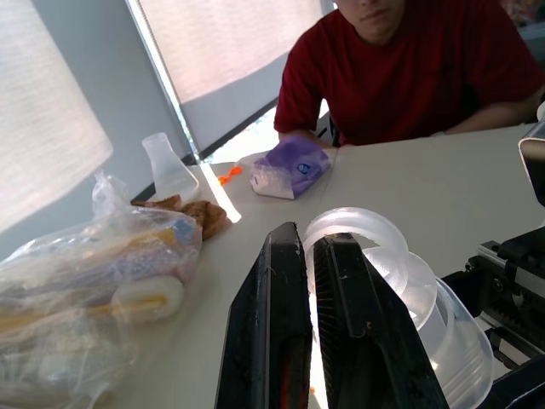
Query: Which one is less deep in the scene, the red shirt @ (410,69) or the spot at (506,302)? Answer in a sentence.
Result: Between the red shirt @ (410,69) and the spot at (506,302), the one that comes first in depth is the spot at (506,302).
Query: What's the as-the-crow-flies distance from the red shirt @ (410,69) to the spot at (506,302)? [millimeters] Answer in a sentence.
Result: From the red shirt @ (410,69) to the spot at (506,302) it is 777 mm.
Query: ok so the spot at (259,274) and the spot at (466,52), which one is further away from the camera in this shot
Answer in a sentence.
Result: Of the two, the spot at (259,274) and the spot at (466,52), the farther is the spot at (466,52).
